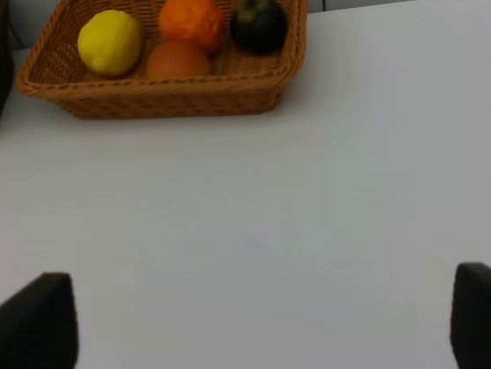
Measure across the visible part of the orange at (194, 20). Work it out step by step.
Real size ≈ 7.0 cm
Edge pixels: (162, 10), (222, 30)
Apparent size = √((222 − 162)² + (30 − 10)²) = 63 px
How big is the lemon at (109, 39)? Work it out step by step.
Real size ≈ 7.3 cm
Edge pixels: (109, 10), (109, 74)
Apparent size = 74 − 10 = 64 px
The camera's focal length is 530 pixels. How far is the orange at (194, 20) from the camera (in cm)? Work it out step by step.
Depth = focal length × real size ÷ apparent size = 530 × 7.0 ÷ 63 = 58.9 cm
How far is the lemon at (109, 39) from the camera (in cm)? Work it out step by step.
Depth = focal length × real size ÷ apparent size = 530 × 7.3 ÷ 64 = 60.5 cm
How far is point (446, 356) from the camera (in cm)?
36.6
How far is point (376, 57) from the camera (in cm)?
59.9
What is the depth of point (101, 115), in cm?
58.0
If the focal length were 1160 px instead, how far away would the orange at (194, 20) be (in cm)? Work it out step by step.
Depth = focal length × real size ÷ apparent size = 1160 × 7.0 ÷ 63 = 128.9 cm
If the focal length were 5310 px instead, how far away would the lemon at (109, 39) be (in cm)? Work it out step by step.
Depth = focal length × real size ÷ apparent size = 5310 × 7.3 ÷ 64 = 605.7 cm
